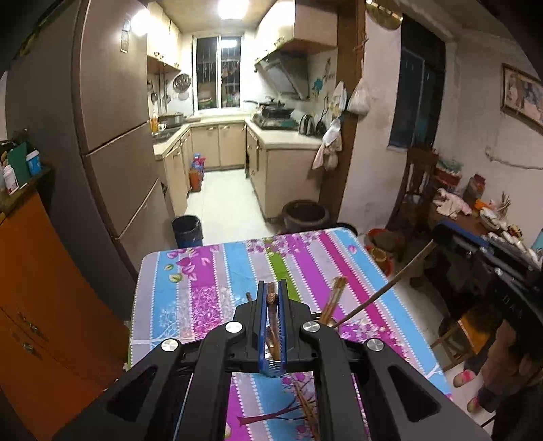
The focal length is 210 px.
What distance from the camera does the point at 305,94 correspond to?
1.813 metres

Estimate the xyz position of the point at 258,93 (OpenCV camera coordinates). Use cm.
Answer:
(-18.9, -216.7, 276.9)

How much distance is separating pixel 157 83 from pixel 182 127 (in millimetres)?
964

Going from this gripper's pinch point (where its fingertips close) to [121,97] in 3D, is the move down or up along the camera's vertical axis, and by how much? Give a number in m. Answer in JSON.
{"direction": "up", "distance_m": 0.580}

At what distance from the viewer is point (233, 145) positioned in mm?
2841

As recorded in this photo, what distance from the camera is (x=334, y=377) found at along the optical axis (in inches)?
2.10

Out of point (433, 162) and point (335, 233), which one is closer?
point (335, 233)

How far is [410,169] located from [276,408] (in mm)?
2038

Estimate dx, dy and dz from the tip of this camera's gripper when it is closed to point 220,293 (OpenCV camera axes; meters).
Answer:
(-0.140, 0.138, 0.420)

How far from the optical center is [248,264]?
2.104 ft

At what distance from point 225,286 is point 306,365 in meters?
0.533

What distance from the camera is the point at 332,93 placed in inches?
54.89

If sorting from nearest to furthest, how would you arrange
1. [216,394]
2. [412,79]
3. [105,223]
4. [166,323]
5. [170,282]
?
[216,394], [166,323], [170,282], [105,223], [412,79]

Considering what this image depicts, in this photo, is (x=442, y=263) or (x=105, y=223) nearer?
(x=105, y=223)

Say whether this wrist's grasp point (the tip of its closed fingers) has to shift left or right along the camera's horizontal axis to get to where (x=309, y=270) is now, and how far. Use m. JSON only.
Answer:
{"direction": "right", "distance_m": 0.120}

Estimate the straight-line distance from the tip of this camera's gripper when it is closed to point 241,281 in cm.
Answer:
47.7

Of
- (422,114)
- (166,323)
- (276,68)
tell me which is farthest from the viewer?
(276,68)

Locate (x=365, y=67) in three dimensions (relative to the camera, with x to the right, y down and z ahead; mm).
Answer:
(640, -1106, 973)

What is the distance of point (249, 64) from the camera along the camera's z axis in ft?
8.140

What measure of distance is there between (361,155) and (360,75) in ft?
2.037

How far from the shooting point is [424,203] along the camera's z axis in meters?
1.634

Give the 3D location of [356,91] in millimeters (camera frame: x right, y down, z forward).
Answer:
(565, -925, 1065)

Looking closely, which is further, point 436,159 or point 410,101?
point 436,159

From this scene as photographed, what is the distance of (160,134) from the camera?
2.039 metres

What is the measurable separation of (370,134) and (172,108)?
283.8 centimetres

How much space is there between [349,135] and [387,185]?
0.662m

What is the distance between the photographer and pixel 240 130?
2.707 meters
